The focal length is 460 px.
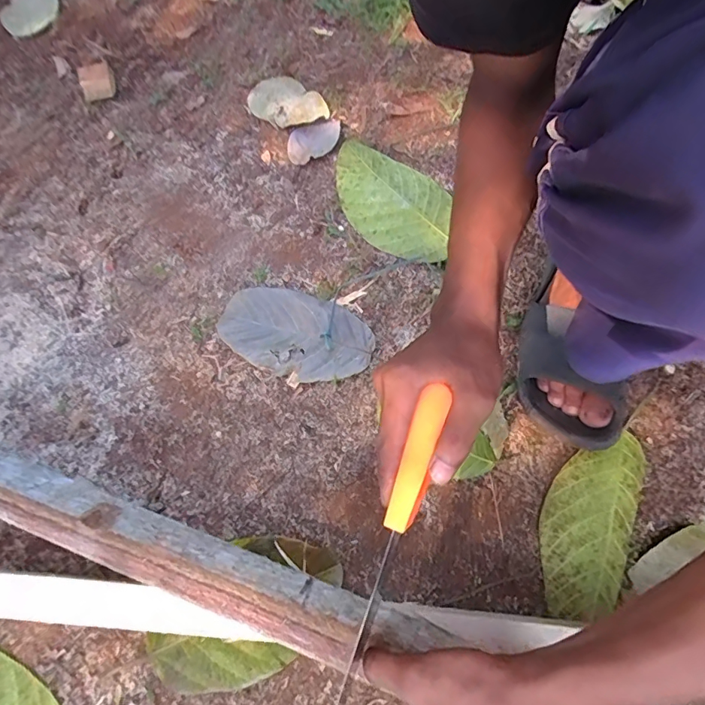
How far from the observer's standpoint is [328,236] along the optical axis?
62.4cm

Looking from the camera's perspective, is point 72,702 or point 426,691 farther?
point 72,702

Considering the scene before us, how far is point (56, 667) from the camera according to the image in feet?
1.46

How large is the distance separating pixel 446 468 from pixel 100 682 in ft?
1.35

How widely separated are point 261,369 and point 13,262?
1.273 ft

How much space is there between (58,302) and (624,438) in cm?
69.6

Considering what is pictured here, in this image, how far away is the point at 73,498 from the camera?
43.4 cm

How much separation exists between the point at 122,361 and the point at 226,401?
0.478 feet

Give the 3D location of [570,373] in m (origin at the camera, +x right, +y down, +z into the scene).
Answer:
(0.232, 0.022, 0.489)

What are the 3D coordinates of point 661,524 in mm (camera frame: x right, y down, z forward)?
(315, 176, 470)

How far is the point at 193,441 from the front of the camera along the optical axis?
1.710 feet

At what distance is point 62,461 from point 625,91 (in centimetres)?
59.5

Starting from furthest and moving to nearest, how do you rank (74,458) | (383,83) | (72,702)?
(383,83) → (74,458) → (72,702)

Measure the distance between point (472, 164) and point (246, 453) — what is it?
0.37m

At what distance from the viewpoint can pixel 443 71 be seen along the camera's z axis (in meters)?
0.76

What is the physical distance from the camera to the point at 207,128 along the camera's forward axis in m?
0.71

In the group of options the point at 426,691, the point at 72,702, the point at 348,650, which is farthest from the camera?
the point at 72,702

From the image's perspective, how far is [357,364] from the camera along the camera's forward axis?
1.786 ft

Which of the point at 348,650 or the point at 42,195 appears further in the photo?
the point at 42,195

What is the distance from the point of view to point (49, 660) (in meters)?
0.45

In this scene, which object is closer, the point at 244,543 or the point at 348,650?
the point at 348,650

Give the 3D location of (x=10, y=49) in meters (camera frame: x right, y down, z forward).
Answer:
(-0.613, -0.541, 0.822)

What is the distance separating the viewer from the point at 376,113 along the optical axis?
0.71 m
